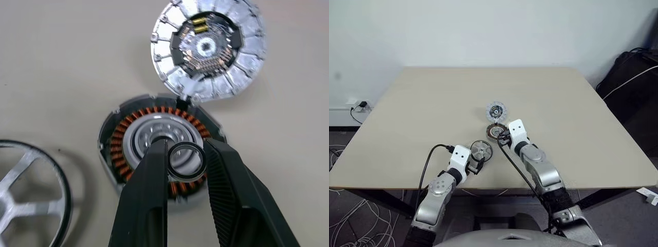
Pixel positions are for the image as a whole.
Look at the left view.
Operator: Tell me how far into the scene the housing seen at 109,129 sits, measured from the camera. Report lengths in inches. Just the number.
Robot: 6.0
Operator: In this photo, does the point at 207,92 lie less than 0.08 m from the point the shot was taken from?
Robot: no
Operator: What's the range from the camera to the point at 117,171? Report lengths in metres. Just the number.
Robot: 0.136
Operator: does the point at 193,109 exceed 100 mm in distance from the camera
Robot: yes
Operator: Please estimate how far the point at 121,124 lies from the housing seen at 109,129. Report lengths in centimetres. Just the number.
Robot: 1.0
